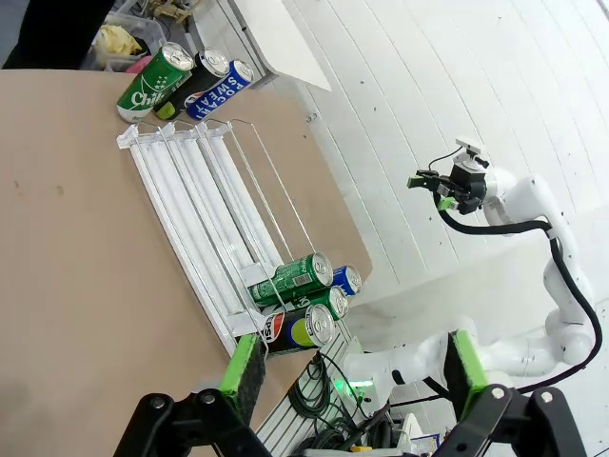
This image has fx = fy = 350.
**Compute the depth of the point at (516, 68) in camera coordinates.
A) 0.9 ft B) 0.4 ft C) 2.1 ft D) 4.5 ft**
D)

**Which is farther away in this picture, the point at (476, 172) or the point at (329, 120)?
A) the point at (476, 172) B) the point at (329, 120)**
B)

**Could you check if the point at (551, 188) is closer to the camera than 8 ft?
A) No B) Yes**
B)

**what is the distance from camera to the point at (363, 119) minus the distance to the point at (267, 313)
A) 5.9 ft B) 4.2 ft C) 2.9 ft**
B)

**What's the depth to the point at (23, 100)?
A) 0.6 ft B) 1.0 ft C) 0.3 ft**
B)

**Distance of the point at (267, 313) relative to the point at (551, 188)?
A) 5.3 ft B) 3.4 ft**
A)

